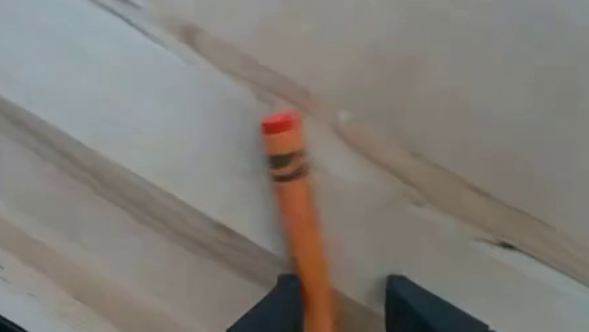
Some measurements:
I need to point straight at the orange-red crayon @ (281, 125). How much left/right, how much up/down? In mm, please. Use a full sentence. The gripper is lined up with the orange-red crayon once it moves 17 mm to the left and 41 mm up.
